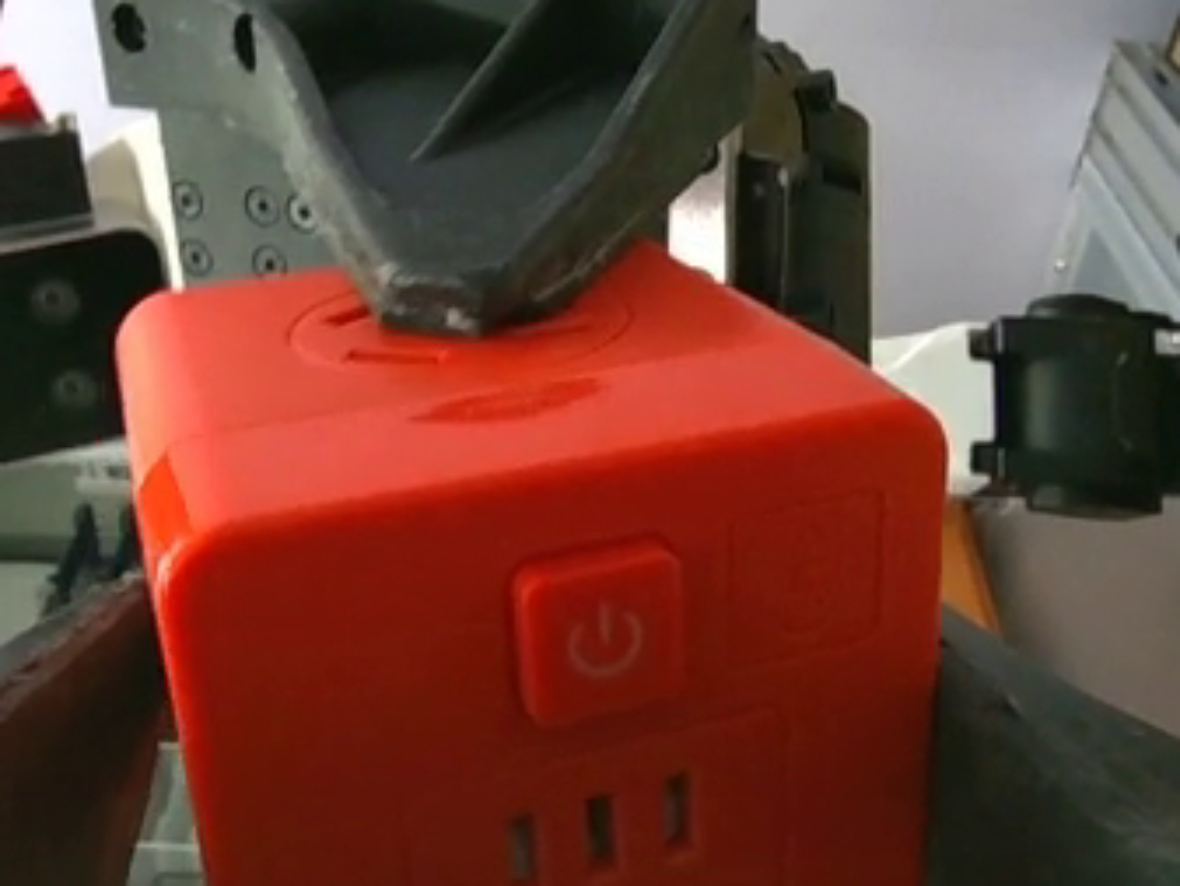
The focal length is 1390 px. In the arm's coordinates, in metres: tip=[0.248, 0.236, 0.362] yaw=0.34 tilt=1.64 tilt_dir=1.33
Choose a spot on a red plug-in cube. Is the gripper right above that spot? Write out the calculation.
Red plug-in cube: pixel (554, 614)
Spot straight below the gripper: right of the image
Gap right in the image ~ 0.020 m (measured parallel to the ground, though from here the point appears left of the landing spot)
Gap up in the image ~ -0.048 m
Image right, in the arm's axes = (cos(yaw), sin(yaw)) = (cos(0.34), sin(0.34)) = (0.943, 0.333)
Image up, in the arm's axes = (-sin(yaw), cos(yaw)) = (-0.333, 0.943)
Move = gap right * image right + gap up * image up = 0.020 * (0.943, 0.333) + (-0.048) * (-0.333, 0.943) = (0.035, -0.039) m
New position = tip + move = (0.248, 0.236) + (0.035, -0.039) = (0.283, 0.197) m
Distance to move = sqrt(0.035**2 + (-0.039)**2) = 0.052 m
Lined up (within 0.02 m)? 0.052 >= 0.02, so no
